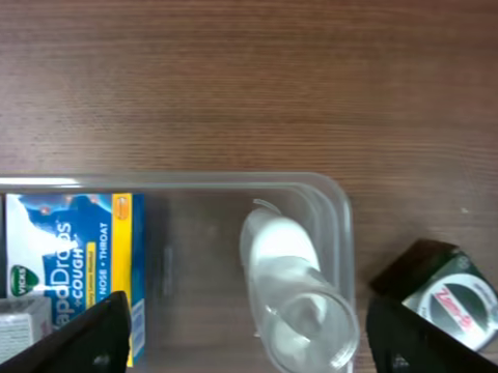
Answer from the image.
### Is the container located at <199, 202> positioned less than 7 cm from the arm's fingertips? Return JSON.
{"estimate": false}

